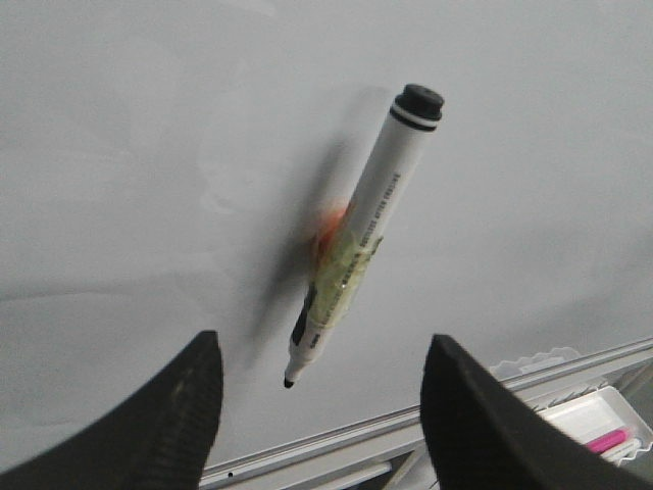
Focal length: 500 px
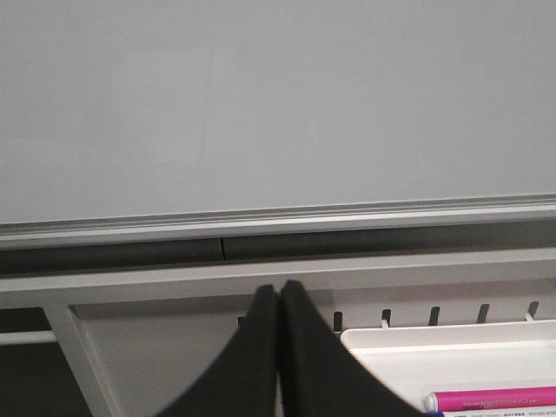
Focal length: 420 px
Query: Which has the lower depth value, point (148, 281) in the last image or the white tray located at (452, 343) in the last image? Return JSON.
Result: {"result": "point (148, 281) in the last image"}
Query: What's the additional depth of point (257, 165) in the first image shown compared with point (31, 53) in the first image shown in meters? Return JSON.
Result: {"result_m": 0.046}
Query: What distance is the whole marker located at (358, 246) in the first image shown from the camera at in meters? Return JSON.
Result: {"result_m": 0.170}
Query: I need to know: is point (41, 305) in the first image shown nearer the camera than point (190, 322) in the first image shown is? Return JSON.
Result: {"result": true}
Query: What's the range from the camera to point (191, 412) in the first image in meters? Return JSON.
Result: {"result_m": 0.087}
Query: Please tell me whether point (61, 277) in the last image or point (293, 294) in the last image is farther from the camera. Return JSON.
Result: {"result": "point (61, 277) in the last image"}
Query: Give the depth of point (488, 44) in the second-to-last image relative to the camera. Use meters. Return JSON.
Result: {"result_m": 0.163}
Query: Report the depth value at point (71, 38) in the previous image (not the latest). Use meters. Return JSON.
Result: {"result_m": 0.107}
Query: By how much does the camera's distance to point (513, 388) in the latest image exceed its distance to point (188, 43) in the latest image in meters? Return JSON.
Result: {"result_m": 0.095}
